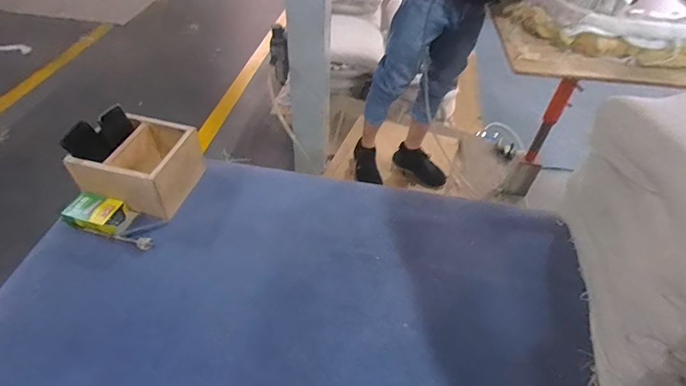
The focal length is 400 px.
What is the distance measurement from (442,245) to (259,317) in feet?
1.519

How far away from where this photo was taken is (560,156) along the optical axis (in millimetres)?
1612

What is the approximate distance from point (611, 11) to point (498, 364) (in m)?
0.917

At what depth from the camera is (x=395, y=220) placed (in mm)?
1012

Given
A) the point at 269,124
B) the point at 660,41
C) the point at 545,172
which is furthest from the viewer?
the point at 269,124

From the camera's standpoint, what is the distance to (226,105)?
8.608ft

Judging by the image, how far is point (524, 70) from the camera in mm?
990

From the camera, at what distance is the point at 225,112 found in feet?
8.625

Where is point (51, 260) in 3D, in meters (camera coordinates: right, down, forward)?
(-0.619, 0.143, 0.857)

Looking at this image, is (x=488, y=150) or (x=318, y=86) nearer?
(x=318, y=86)

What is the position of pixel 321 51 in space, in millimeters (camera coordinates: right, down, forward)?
(-74, -488, 1389)

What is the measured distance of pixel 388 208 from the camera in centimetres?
103.2

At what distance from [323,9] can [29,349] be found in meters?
1.148

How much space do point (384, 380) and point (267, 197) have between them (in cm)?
51.6

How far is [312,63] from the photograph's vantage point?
4.664 ft

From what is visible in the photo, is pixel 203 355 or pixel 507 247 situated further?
pixel 507 247

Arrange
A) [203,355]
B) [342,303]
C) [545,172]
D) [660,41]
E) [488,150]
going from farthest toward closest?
[488,150]
[545,172]
[660,41]
[342,303]
[203,355]

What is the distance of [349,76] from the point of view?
86.69 inches

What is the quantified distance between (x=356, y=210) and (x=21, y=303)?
0.727 m

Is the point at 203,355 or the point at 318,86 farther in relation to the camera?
the point at 318,86

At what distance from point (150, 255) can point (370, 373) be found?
52.4cm

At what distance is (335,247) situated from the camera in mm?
950

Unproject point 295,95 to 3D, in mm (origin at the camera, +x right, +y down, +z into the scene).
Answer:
(-174, -361, 1491)
